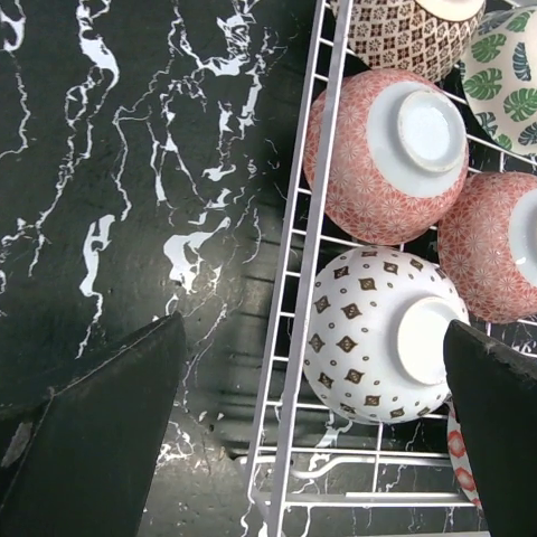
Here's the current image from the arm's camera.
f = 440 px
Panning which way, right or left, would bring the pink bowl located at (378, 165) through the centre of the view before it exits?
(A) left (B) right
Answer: B
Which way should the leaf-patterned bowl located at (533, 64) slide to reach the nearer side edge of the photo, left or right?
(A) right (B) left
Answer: A
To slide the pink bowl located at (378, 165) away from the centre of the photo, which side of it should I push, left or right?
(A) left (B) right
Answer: A
